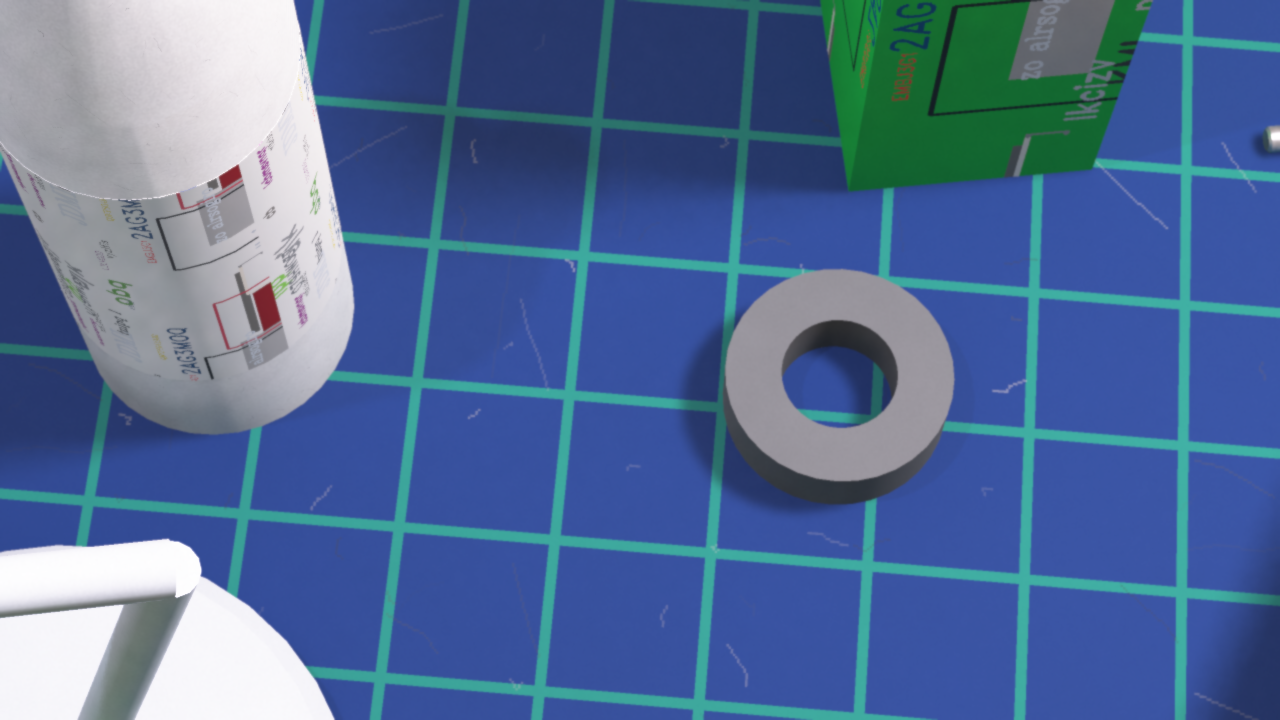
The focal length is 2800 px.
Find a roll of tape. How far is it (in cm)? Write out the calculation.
Position in the image: (861, 328)
Edge pixels: (822, 502), (853, 271)
Size in pixels = sqrt((853 - 822)^2 + (502 - 271)^2) = 233 px
True size ≈ 6.5 cm
Depth = focal length * true size / size in pixels = 2800 * 6.5 / 233 = 78.1 cm
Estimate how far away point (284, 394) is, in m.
0.769
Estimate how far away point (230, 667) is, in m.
0.734
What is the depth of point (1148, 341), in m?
0.792
